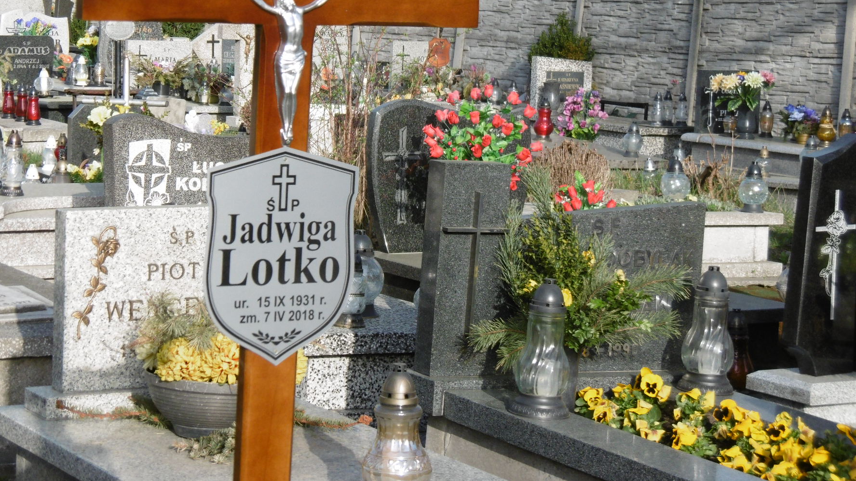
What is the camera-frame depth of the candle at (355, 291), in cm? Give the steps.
Edges: (359, 253), (338, 327)
Actual size across the line of sight ≈ 24.7 cm
Apparent size = √((359 − 338)² + (327 − 253)²) = 77 px
Focal length ≈ 2560 px
Distance = focal length × actual size / apparent size = 2560 × 24.7 / 77 = 821.2 cm
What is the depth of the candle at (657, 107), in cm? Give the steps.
Edges: (657, 91), (659, 126)
Actual size across the line of sight ≈ 29.4 cm
Apparent size = √((659 − 657)² + (126 − 91)²) = 35 px
Distance = focal length × actual size / apparent size = 2560 × 29.4 / 35 = 2150.4 cm
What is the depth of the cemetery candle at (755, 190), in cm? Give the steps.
Edges: (758, 164), (742, 211)
Actual size across the line of sight ≈ 21.2 cm
Apparent size = √((758 − 742)² + (211 − 164)²) = 50 px
Distance = focal length × actual size / apparent size = 2560 × 21.2 / 50 = 1085.4 cm
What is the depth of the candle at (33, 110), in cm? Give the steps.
Edges: (34, 92), (32, 125)
Actual size across the line of sight ≈ 23.3 cm
Apparent size = √((34 − 32)² + (125 − 92)²) = 33 px
Distance = focal length × actual size / apparent size = 2560 × 23.3 / 33 = 1807.5 cm
